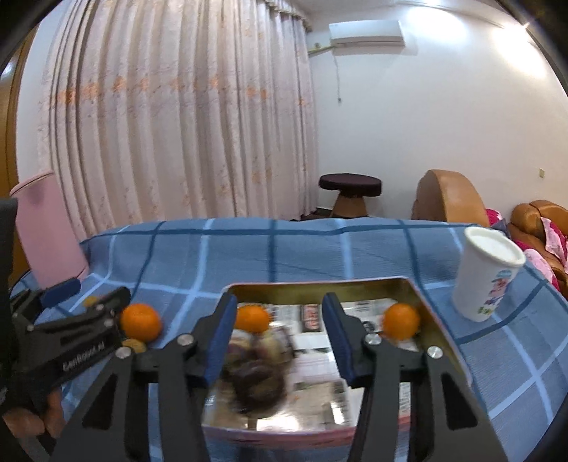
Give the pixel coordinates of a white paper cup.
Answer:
(486, 273)

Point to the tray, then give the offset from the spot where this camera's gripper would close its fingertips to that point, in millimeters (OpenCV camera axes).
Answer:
[319, 284], offset (43, 6, 90)

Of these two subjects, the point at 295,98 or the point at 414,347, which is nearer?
the point at 414,347

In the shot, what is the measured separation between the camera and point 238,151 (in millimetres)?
1398

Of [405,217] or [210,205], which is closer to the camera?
[210,205]

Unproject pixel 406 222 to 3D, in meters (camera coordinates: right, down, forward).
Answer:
(0.209, -0.034, 0.308)

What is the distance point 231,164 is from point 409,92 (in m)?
1.966

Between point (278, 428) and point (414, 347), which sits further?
point (414, 347)

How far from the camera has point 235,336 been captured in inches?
6.75

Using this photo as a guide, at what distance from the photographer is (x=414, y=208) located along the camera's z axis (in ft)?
5.918

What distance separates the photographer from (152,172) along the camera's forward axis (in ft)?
3.216

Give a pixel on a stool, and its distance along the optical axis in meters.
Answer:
(350, 192), 1.882 meters

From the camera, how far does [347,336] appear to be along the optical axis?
0.080 metres

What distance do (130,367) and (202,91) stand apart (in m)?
1.467

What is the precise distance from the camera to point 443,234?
282mm

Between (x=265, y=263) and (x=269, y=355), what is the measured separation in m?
0.157

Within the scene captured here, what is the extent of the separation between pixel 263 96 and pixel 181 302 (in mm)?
1765

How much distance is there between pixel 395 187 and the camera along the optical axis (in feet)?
6.914

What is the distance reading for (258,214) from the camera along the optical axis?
5.852ft

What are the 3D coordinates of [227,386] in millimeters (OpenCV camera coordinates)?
(-43, 123, 155)
